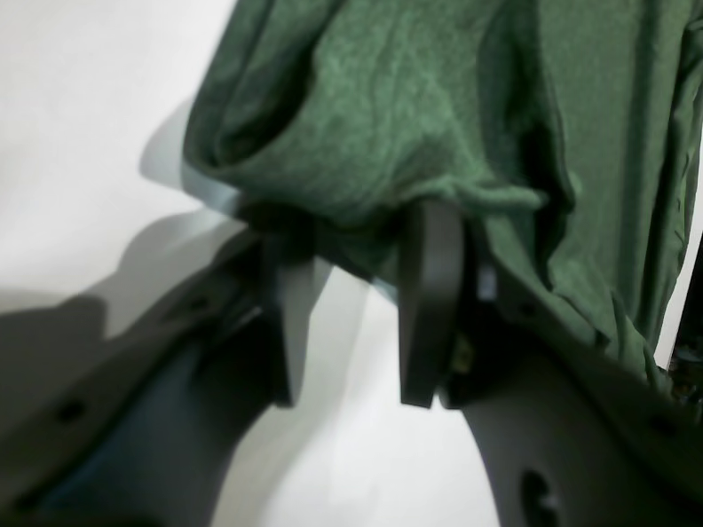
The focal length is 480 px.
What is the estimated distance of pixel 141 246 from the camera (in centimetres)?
10.7

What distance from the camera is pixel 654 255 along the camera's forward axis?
421mm

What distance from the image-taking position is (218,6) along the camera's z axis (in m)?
0.099

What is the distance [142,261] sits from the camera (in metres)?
0.107
